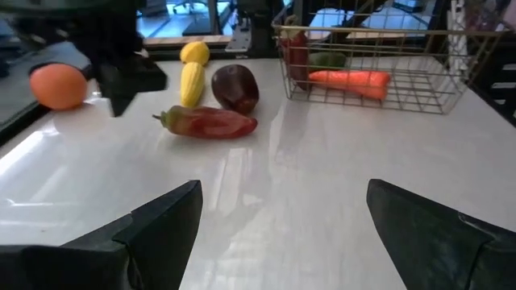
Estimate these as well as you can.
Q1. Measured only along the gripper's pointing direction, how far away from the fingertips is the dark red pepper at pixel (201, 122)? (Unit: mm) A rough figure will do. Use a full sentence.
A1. Projected onto the approach axis, the distance from the fingertips to the dark red pepper at pixel (201, 122) comes to 242 mm.

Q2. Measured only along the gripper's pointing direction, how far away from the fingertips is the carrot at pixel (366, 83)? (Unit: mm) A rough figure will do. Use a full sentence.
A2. Projected onto the approach axis, the distance from the fingertips to the carrot at pixel (366, 83) comes to 307 mm.

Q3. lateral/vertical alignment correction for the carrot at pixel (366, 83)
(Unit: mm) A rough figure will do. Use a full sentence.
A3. The gripper is lined up with the carrot at pixel (366, 83) once it moves 148 mm to the right and 12 mm up.

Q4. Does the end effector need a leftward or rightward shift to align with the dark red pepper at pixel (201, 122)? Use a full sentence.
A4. To grasp the dark red pepper at pixel (201, 122), the jaws have to slide left.

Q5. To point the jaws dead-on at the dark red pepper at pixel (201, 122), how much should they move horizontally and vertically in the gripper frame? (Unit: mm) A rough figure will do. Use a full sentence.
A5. The alignment correction needed for the dark red pepper at pixel (201, 122) in the gripper's own frame is 89 mm to the left and 32 mm down.

